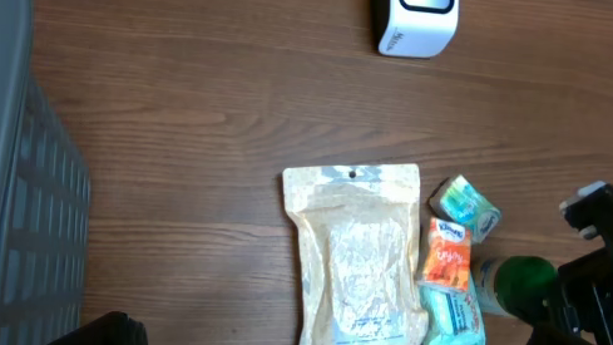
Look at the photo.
Question: Is point column 365, row 328 more in the foreground than point column 563, row 10? Write 1 for yes and 0 for no.
Answer: 1

Question: More than 110 cm between the camera and point column 183, row 19? Write 1 for yes and 0 for no.
Answer: 0

Question: What's the depth to point column 268, row 157?
Answer: 46.6 cm.

